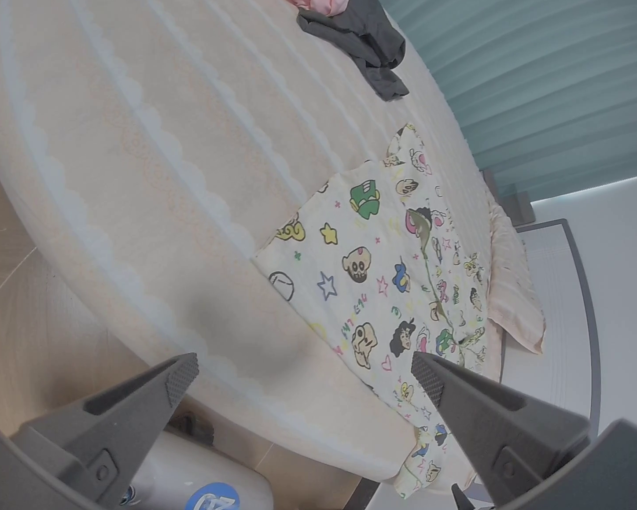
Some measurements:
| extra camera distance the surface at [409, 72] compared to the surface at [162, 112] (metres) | 0.456 |
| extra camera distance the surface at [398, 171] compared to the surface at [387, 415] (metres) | 0.092 |
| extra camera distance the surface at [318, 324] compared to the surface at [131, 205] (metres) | 0.079 |
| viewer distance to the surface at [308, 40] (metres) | 0.263 |
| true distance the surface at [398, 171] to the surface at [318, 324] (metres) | 0.269 |
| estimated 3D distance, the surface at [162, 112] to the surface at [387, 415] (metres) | 0.380 |
